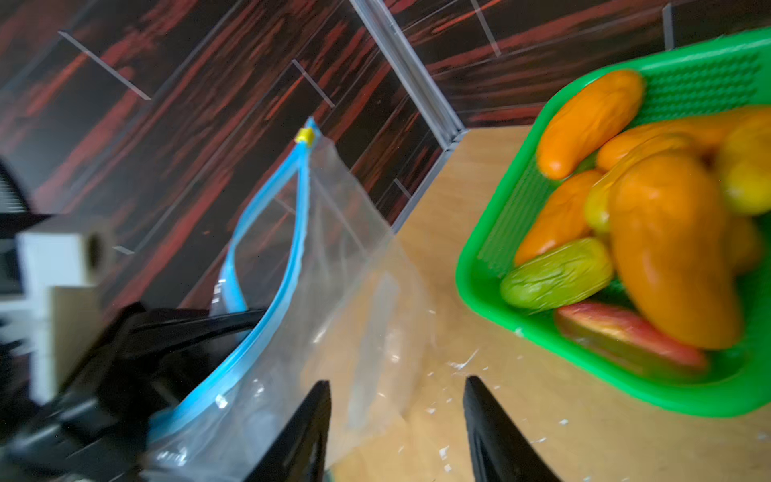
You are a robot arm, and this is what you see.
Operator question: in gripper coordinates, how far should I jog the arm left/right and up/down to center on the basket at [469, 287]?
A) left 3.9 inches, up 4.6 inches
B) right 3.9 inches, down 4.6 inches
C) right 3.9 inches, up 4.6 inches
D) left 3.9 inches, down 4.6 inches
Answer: B)
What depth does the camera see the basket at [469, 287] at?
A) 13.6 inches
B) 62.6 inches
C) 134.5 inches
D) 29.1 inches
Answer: A)
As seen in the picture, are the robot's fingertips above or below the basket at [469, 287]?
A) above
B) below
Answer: B)
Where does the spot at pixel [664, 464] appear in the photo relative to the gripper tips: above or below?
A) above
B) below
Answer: B)
